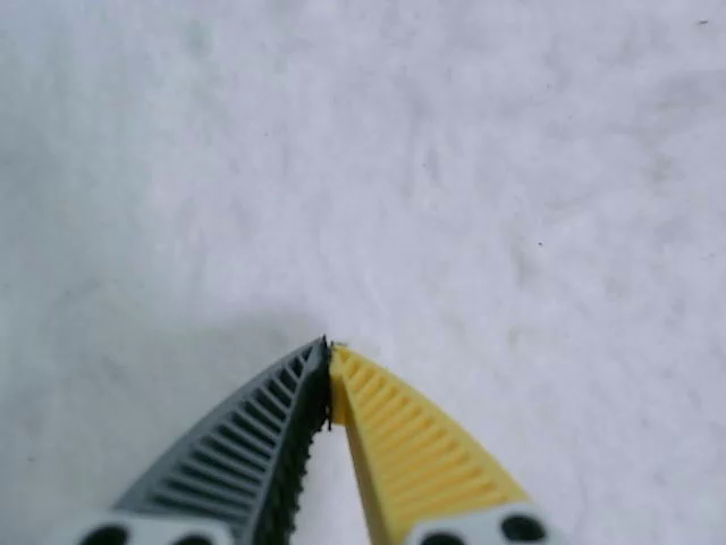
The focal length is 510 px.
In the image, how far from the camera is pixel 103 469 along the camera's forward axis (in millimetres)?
140

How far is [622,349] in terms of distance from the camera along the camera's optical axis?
14.1cm

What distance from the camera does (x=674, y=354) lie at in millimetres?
141

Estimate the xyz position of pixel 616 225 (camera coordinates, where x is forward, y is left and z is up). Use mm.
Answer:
(146, -72, 14)

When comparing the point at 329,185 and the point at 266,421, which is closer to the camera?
the point at 266,421

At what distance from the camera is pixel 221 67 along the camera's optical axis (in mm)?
156

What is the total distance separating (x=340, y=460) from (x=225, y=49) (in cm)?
12.6

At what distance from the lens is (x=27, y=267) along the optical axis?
5.86 inches

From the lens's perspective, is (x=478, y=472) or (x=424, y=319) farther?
(x=424, y=319)

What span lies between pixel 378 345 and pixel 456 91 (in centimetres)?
7.9

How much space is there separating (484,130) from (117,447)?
137 mm

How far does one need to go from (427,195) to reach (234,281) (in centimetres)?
6.1

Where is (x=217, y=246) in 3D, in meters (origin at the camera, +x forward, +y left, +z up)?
(0.148, 0.042, 0.008)

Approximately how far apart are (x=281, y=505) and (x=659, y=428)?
4.20 inches

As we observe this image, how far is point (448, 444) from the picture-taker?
9.5 centimetres

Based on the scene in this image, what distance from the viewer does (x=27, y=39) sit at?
0.522 ft

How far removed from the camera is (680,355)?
141 millimetres

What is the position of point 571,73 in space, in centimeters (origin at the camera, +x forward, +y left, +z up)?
(15.3, -6.1, 5.9)

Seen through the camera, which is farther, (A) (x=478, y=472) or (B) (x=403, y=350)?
(B) (x=403, y=350)

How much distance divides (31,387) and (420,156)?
129mm

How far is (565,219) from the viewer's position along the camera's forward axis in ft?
0.482
